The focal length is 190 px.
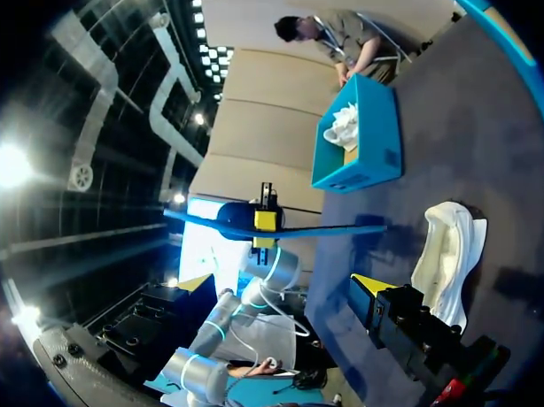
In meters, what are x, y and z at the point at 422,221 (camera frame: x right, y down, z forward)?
(0.318, 0.036, 0.302)

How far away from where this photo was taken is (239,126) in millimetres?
2306

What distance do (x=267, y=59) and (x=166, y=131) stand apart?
3.922m

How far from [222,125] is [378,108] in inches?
89.11

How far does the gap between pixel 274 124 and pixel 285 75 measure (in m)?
0.751

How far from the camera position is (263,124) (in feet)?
7.609

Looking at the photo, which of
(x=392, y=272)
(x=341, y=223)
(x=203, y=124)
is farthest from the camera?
(x=203, y=124)

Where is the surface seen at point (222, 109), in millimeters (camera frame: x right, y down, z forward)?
(-686, -1293, 2273)

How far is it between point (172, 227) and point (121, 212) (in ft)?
6.619

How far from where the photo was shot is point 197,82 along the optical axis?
464.0 centimetres

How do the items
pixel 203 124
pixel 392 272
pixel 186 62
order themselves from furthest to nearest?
pixel 203 124, pixel 186 62, pixel 392 272

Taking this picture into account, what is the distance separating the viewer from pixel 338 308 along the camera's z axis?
58.1cm

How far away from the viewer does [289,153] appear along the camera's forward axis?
2371 millimetres

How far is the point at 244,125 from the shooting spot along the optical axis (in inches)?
90.89

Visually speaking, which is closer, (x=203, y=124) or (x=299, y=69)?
(x=299, y=69)

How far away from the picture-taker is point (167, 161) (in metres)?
5.067

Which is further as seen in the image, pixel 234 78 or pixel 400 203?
pixel 234 78

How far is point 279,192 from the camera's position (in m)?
2.131

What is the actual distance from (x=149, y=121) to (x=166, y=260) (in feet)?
14.739

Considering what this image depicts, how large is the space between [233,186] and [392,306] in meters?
2.090

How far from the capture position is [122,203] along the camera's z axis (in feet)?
12.287

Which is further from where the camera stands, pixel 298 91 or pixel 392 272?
pixel 298 91

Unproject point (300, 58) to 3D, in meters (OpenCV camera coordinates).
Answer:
(0.367, -2.046, 2.026)
